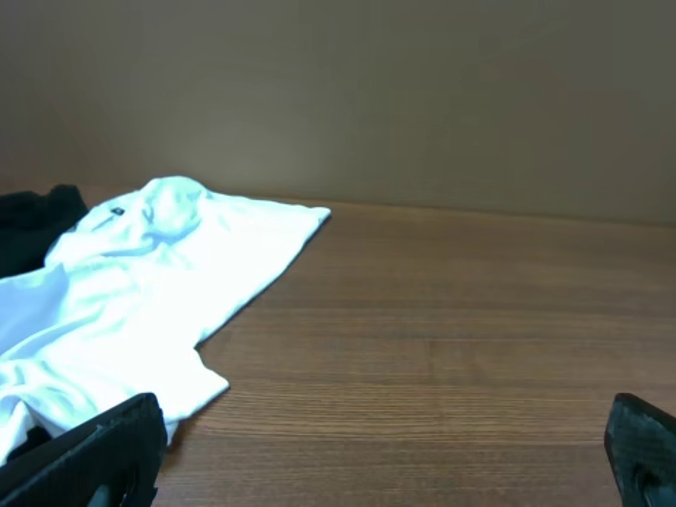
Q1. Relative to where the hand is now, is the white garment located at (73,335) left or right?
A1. left

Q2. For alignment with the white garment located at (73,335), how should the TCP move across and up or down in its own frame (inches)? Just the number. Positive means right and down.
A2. -9.2, 5.1

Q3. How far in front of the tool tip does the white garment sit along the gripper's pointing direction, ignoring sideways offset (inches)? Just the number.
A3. 8.0

